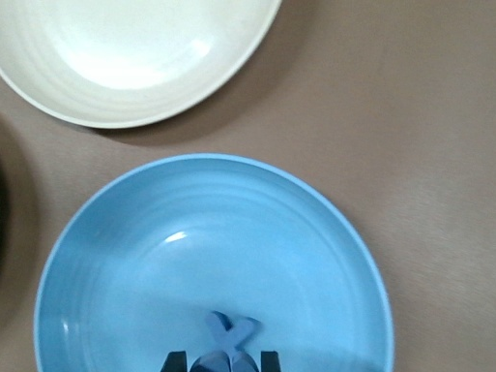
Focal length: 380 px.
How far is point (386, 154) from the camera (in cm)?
21.1
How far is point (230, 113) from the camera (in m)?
0.225
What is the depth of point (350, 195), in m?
0.214
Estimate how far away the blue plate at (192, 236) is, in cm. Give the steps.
True size ≈ 18.8 cm
Opposite edges: (39, 287), (380, 279)
Apparent size = √((380 - 39)² + (287 - 279)²) = 341 px
Depth = focal length · true size / apparent size = 380 · 18.8 / 341 = 21.0 cm
